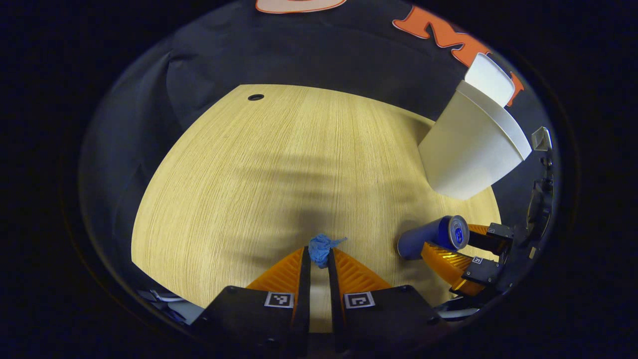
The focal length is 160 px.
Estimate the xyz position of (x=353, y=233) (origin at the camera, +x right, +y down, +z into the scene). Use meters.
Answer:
(0.045, 0.078, 0.197)

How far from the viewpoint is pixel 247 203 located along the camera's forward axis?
198 mm

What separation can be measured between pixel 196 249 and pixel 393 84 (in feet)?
2.06

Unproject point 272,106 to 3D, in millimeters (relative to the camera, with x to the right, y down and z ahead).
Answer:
(-115, -210, 343)

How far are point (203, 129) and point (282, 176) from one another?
24.4 cm

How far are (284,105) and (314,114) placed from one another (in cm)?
8.5

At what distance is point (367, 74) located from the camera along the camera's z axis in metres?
0.36

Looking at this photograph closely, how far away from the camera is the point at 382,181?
0.25 meters

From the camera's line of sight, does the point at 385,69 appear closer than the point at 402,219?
No

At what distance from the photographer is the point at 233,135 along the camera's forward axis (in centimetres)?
26.7

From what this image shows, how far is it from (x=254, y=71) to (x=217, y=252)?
0.57 m

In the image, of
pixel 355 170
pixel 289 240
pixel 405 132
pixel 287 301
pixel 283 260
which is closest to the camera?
pixel 287 301

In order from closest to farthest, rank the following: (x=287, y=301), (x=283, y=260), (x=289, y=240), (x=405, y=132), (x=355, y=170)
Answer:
(x=287, y=301), (x=283, y=260), (x=289, y=240), (x=355, y=170), (x=405, y=132)

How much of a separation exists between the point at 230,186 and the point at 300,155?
0.408 ft

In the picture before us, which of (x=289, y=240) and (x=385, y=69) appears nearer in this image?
(x=289, y=240)

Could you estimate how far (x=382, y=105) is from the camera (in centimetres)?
42.8

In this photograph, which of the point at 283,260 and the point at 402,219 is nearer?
the point at 283,260

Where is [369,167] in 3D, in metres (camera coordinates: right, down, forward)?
(0.085, -0.028, 0.265)

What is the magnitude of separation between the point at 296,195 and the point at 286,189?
0.058 ft

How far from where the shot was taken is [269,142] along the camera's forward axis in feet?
0.88

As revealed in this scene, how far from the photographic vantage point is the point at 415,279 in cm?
16.1

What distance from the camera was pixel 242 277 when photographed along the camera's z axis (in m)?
0.14

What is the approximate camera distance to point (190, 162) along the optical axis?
0.22 m
